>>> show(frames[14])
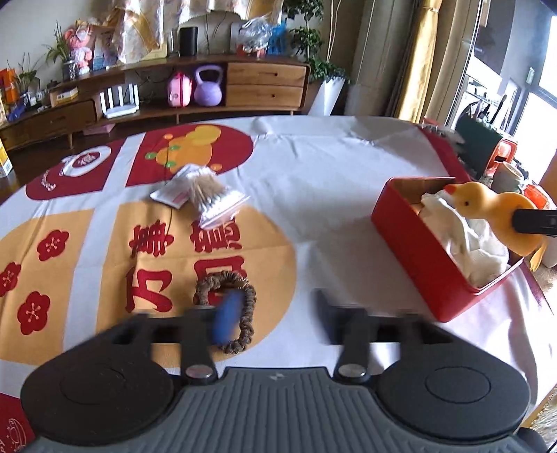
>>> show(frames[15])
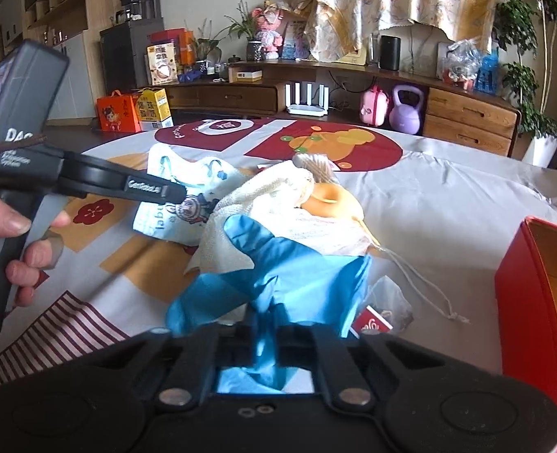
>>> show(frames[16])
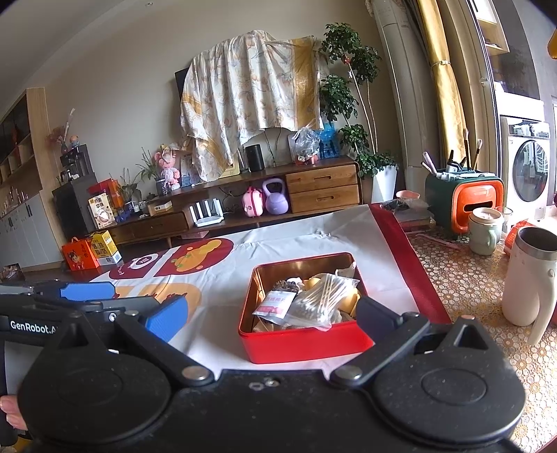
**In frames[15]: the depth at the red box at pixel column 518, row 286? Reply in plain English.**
Looks like 173 mm.

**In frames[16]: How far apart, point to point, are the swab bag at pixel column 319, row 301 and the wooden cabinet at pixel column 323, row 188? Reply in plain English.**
About 1556 mm, straight-line.

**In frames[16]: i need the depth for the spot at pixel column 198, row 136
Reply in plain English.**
1874 mm or so.

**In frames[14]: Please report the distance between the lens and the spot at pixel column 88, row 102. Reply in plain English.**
It's roughly 1140 mm from the lens.

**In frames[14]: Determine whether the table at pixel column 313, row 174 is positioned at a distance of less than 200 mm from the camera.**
No.

